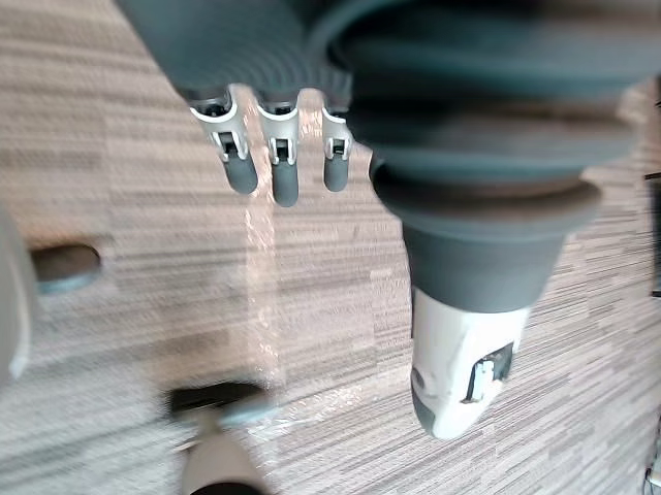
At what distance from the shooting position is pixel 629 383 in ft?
4.37

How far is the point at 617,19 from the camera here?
5.2 centimetres

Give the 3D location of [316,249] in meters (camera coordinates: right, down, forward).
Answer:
(-0.045, -0.016, 0.644)

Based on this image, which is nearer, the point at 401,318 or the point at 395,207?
the point at 395,207

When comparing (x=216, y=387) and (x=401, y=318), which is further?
(x=401, y=318)

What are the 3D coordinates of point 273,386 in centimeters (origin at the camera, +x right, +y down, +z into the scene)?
(-12.8, 25.3, 61.4)

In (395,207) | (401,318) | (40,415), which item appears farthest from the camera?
(401,318)

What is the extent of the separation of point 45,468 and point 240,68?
665 millimetres

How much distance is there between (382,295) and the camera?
2.345 ft

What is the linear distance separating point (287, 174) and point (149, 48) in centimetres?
11.7

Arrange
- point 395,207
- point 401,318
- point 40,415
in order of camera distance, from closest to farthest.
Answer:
point 395,207
point 40,415
point 401,318

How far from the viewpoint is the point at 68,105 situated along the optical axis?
0.46 metres

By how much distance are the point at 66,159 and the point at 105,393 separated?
0.36 metres

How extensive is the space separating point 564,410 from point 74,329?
4.498 ft

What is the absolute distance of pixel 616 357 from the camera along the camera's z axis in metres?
1.26

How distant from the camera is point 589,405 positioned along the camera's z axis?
3.792 ft

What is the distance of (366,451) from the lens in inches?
28.02

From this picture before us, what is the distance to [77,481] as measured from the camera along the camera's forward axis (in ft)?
1.56

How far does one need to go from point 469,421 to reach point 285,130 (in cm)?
14.6

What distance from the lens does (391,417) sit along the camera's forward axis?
0.74m

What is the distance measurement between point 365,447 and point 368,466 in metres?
0.05

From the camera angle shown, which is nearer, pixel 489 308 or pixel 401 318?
pixel 489 308

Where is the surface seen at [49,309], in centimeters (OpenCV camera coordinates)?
(-42.3, 7.8, 45.9)
